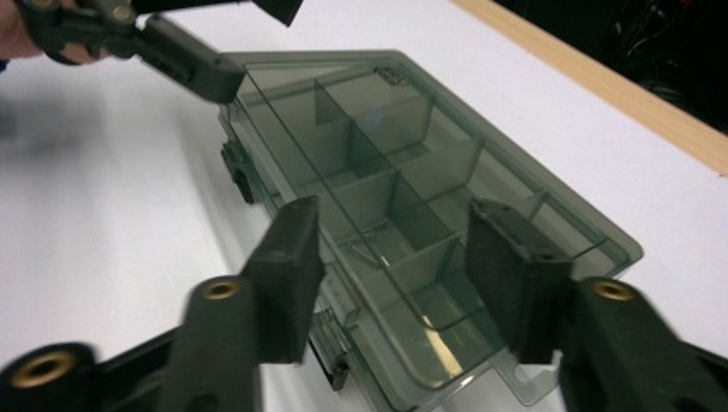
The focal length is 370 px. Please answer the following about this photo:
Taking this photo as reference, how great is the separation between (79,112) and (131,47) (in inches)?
5.22

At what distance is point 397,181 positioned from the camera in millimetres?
196

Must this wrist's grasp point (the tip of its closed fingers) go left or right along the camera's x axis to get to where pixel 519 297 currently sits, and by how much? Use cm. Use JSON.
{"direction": "right", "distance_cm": 2.2}

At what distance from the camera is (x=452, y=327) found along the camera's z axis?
0.180 m

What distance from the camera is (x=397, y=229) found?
0.216 m

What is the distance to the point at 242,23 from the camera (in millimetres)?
385

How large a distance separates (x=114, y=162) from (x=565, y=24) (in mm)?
1524

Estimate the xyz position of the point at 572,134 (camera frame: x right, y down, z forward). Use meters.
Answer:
(0.165, -0.056, 0.293)

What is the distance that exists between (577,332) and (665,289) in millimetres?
191

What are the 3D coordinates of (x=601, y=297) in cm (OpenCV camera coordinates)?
(4.1, 1.6, 6.4)

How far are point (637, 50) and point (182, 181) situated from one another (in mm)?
1941

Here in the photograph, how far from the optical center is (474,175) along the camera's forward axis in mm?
237

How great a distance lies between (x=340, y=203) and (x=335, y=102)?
7.5cm

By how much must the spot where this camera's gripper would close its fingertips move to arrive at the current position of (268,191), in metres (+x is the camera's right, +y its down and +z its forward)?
(-0.055, -0.013, 0.070)

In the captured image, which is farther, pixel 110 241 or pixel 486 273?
pixel 110 241

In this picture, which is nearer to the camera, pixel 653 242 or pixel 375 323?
pixel 375 323

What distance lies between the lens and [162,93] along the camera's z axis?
0.296 meters

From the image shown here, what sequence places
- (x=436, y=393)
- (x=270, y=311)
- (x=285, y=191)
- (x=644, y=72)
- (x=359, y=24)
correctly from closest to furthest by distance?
(x=270, y=311) < (x=436, y=393) < (x=285, y=191) < (x=359, y=24) < (x=644, y=72)

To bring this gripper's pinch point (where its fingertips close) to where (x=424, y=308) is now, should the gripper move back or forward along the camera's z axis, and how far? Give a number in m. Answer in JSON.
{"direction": "forward", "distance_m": 0.075}

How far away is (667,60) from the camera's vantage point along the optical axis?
155.9 cm

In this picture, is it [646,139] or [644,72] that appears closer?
[646,139]

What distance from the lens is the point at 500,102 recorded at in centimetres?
31.8

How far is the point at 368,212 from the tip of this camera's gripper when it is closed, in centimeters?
9.8

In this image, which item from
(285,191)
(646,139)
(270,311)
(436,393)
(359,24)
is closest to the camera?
(270,311)

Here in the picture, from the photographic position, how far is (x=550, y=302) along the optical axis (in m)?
0.072

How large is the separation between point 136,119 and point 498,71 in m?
0.312

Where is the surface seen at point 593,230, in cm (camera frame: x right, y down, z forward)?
(10.9, 1.2, 17.7)
